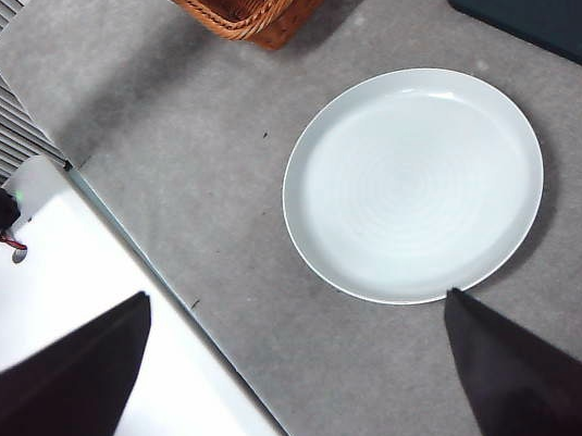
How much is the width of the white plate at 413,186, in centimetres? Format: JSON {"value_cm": 18.4}
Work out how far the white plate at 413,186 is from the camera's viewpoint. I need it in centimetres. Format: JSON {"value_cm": 36.4}
